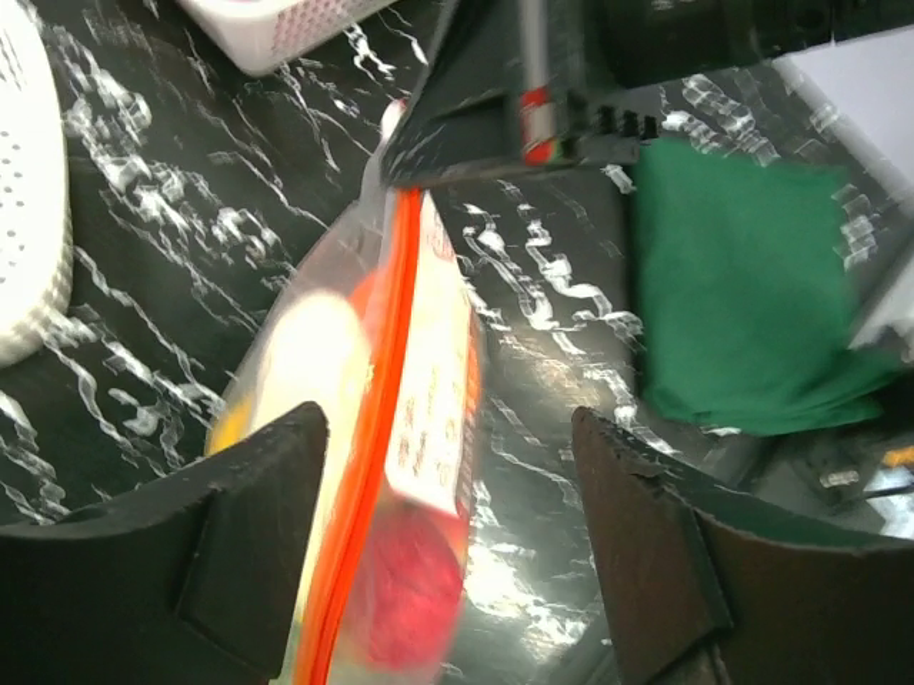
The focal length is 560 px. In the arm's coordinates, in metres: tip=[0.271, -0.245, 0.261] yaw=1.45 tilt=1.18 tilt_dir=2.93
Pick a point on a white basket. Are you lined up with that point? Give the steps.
White basket: pixel (262, 34)
Where the gripper would land, going straight down: (410, 451)
Gap right in the image ~ -0.099 m
Gap up in the image ~ 0.289 m
Image right, in the arm's axes = (cos(yaw), sin(yaw)) = (cos(1.45), sin(1.45)) = (0.121, 0.993)
Image up, in the arm's axes = (-sin(yaw), cos(yaw)) = (-0.993, 0.121)
Move = gap right * image right + gap up * image up = -0.099 * (0.121, 0.993) + 0.289 * (-0.993, 0.121) = (-0.299, -0.063) m
New position = tip + move = (0.271, -0.245) + (-0.299, -0.063) = (-0.028, -0.308) m
Distance to move = sqrt((-0.299)**2 + (-0.063)**2) = 0.306 m
Lined up (within 0.02 m)? 0.306 >= 0.02, so no
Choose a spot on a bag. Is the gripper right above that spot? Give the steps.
Bag: pixel (373, 334)
Where the gripper would land, going straight down: (410, 451)
Gap right in the image ~ -0.018 m
Gap up in the image ~ 0.041 m
Image right, in the arm's axes = (cos(yaw), sin(yaw)) = (cos(1.45), sin(1.45)) = (0.121, 0.993)
Image up, in the arm's axes = (-sin(yaw), cos(yaw)) = (-0.993, 0.121)
Move = gap right * image right + gap up * image up = -0.018 * (0.121, 0.993) + 0.041 * (-0.993, 0.121) = (-0.043, -0.013) m
New position = tip + move = (0.271, -0.245) + (-0.043, -0.013) = (0.228, -0.258) m
Distance to move = sqrt((-0.043)**2 + (-0.013)**2) = 0.045 m
Lined up (within 0.02 m)? 0.045 >= 0.02, so no
